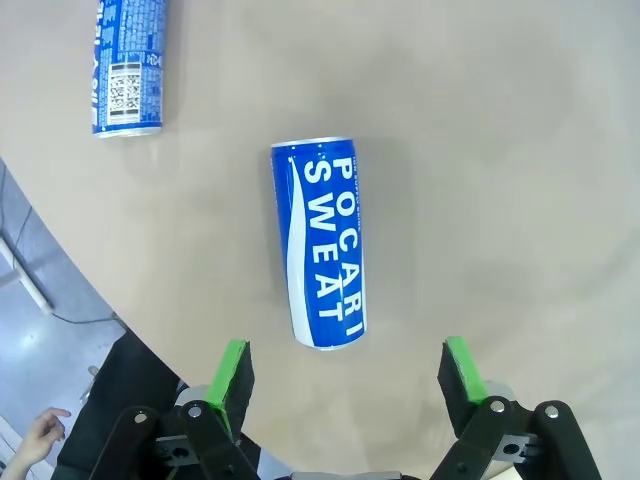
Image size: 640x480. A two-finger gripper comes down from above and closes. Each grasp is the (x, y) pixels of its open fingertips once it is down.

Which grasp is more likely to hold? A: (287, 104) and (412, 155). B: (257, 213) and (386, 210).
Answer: B

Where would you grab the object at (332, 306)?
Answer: [[270, 243], [377, 236]]

